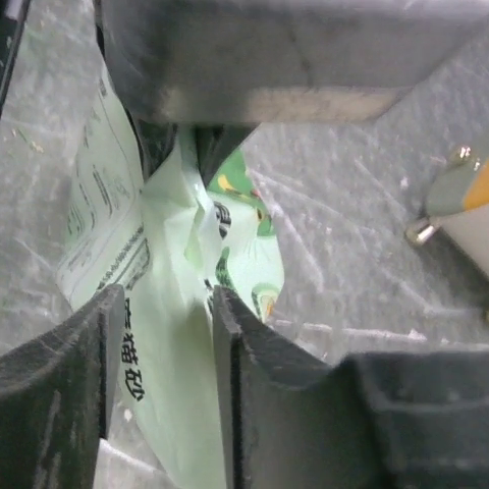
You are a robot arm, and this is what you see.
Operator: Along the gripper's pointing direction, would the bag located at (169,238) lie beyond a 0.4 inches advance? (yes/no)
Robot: yes
